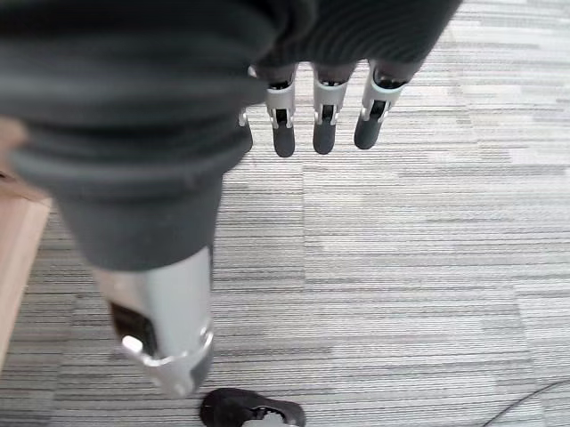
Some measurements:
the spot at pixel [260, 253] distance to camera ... 523 millimeters.
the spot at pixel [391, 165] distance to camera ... 596 millimeters.
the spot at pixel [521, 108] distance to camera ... 650 millimeters.
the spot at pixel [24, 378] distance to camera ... 453 millimeters.
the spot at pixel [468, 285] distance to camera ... 521 millimeters.
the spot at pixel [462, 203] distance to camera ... 572 millimeters.
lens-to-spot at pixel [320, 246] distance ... 533 millimeters.
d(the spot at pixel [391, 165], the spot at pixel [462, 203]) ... 159 millimeters.
